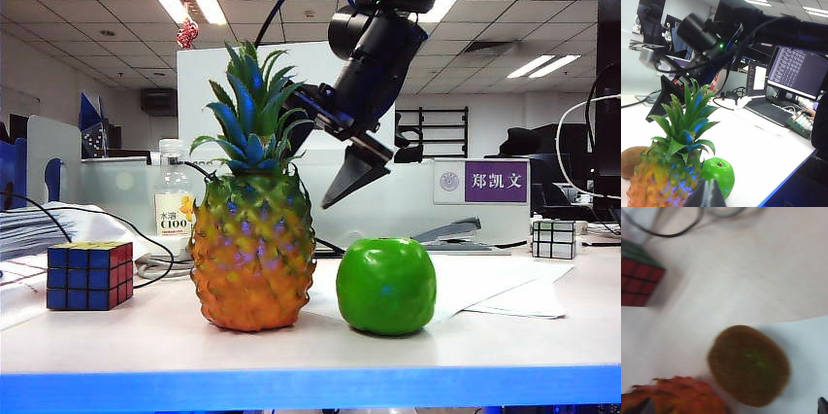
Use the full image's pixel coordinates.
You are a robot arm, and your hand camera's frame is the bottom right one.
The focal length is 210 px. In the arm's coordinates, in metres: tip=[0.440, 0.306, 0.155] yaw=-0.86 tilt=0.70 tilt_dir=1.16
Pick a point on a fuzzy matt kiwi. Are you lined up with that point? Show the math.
Fuzzy matt kiwi: pixel (749, 364)
Spot straight below the gripper: (775, 373)
Error right in the picture: about -0.017 m
Error up in the picture: about 0.006 m
Picture right, in the arm's axes = (cos(yaw), sin(yaw)) = (cos(-0.86), sin(-0.86)) = (0.652, -0.758)
Picture up, in the arm's axes = (-sin(yaw), cos(yaw)) = (0.758, 0.652)
Move = error right * picture right + error up * picture up = -0.017 * (0.652, -0.758) + 0.006 * (0.758, 0.652) = (-0.007, 0.017) m
Target = tip + move = (0.440, 0.306) + (-0.007, 0.017) = (0.433, 0.323) m
Distance to move = sqrt((-0.007)^2 + 0.017^2) = 0.018 m
Lined up (within 0.02 m)? 0.018 < 0.02, so yes
